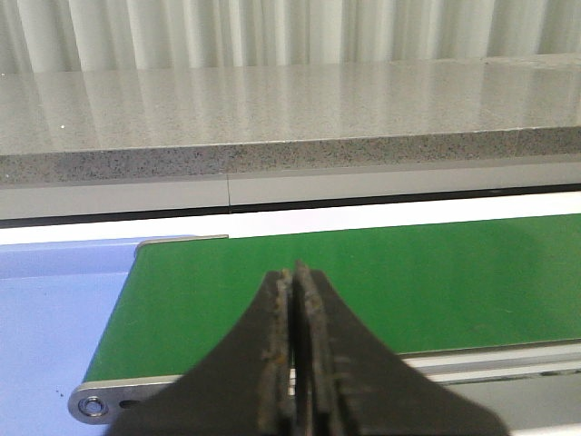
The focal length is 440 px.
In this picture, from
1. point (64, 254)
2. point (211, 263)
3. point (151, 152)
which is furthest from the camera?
point (151, 152)

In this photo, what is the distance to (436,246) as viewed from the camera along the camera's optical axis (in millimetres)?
372

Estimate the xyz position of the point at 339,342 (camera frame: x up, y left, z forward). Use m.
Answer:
(-0.026, -0.009, 0.082)

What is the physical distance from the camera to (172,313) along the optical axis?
30.7 cm

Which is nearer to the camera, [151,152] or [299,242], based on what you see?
[299,242]

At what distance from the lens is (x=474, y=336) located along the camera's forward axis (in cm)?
27.8

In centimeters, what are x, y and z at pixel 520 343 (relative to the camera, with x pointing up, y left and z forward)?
(-8.8, -13.9, 27.2)

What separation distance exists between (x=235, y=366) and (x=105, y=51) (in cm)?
111.5

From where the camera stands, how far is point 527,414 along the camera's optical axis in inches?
11.62

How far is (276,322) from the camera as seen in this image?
0.091 m

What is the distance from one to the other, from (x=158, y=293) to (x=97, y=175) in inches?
10.97

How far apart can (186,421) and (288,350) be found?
1.30 inches

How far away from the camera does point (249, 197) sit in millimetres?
582

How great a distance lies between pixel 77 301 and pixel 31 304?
0.137 feet

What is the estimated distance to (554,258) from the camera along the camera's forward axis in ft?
1.156

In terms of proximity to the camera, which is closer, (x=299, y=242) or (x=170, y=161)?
(x=299, y=242)

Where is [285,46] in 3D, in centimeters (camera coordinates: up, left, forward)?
(34.9, 1.3, 103.1)

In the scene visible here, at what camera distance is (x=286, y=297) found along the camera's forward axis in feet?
0.351

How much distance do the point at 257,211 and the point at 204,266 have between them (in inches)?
9.52

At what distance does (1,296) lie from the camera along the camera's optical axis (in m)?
0.429

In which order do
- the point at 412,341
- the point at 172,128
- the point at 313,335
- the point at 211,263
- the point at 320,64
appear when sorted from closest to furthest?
1. the point at 313,335
2. the point at 412,341
3. the point at 211,263
4. the point at 172,128
5. the point at 320,64

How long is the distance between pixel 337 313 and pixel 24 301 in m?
0.425

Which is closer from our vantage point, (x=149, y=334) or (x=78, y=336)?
(x=149, y=334)
